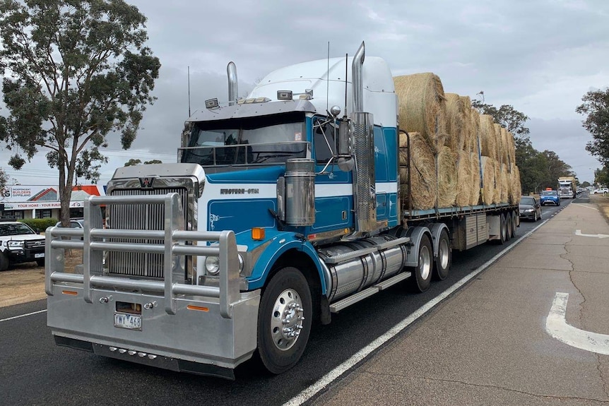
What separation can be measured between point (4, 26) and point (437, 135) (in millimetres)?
11340

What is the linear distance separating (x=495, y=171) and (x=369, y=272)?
27.3 feet

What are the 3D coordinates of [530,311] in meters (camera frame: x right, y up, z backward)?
(3.11, -1.49, -6.49)

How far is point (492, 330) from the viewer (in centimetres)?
560

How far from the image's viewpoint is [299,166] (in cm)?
460

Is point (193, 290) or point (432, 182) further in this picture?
point (432, 182)

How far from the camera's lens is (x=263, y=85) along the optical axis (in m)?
6.72

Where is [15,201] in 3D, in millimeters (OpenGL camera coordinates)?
(-27151, 133, -44406)

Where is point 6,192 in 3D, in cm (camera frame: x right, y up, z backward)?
(-2531, 90, -4003)

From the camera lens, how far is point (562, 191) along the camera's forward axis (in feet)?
260

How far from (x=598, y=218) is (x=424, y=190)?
990 inches

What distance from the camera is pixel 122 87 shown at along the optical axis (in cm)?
1345

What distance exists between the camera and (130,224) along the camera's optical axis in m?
4.02

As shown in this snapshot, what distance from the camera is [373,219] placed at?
20.4ft

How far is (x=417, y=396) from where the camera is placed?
3.79 meters

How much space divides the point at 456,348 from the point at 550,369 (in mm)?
892

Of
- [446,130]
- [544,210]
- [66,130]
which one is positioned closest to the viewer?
[446,130]

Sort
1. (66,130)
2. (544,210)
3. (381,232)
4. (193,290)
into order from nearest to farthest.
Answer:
(193,290)
(381,232)
(66,130)
(544,210)

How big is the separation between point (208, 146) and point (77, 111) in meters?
9.66

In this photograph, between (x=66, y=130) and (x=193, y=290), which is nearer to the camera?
(x=193, y=290)

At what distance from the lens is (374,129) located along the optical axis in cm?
636

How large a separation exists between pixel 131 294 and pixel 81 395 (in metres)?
1.03

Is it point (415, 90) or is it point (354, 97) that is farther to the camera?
point (415, 90)
